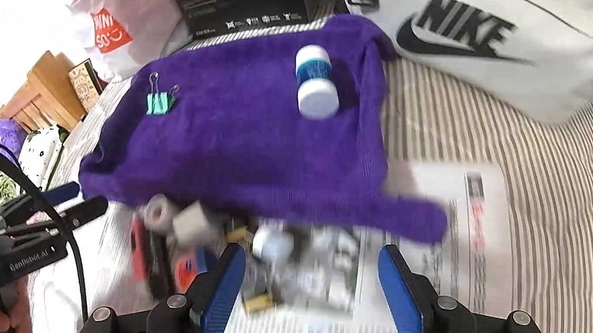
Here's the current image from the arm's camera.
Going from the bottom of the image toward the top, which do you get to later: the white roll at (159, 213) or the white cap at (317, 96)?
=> the white cap
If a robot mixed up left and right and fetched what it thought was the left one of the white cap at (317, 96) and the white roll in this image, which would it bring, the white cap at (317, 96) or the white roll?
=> the white cap
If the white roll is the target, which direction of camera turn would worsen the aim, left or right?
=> right
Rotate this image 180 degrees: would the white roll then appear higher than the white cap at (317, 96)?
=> yes
